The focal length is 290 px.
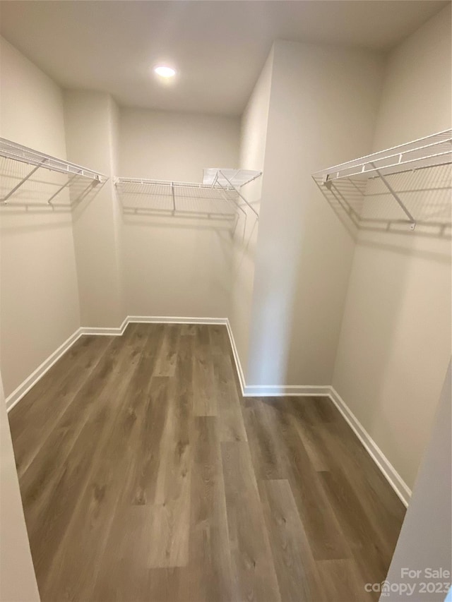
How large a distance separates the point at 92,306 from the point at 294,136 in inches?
104

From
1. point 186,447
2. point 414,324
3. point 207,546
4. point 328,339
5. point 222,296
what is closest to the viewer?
point 207,546

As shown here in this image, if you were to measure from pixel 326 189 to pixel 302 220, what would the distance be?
26cm

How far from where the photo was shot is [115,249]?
10.3 feet

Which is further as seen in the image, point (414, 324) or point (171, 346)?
point (171, 346)

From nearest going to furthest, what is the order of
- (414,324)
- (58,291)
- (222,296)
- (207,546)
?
(207,546)
(414,324)
(58,291)
(222,296)

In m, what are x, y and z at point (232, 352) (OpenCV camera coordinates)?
(0.07, 0.55, 3.13)

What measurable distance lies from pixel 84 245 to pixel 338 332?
2.64m

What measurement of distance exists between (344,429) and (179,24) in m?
2.76

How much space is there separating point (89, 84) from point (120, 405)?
2.75 meters

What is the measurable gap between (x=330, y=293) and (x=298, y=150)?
104 cm

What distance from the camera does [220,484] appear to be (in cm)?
161

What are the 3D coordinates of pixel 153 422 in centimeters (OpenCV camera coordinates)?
(-51, 85, 205)

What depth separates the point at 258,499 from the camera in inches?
60.7

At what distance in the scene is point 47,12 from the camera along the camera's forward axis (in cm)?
162

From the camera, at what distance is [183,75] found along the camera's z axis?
2293 millimetres

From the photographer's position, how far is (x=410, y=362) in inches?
62.5

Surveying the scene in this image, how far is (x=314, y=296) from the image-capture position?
7.34 feet

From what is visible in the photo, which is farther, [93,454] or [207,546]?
[93,454]

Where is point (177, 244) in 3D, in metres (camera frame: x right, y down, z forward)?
(-0.58, -0.68, 3.53)

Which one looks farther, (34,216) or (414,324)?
(34,216)

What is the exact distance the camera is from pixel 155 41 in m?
1.83

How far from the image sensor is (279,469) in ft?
5.68
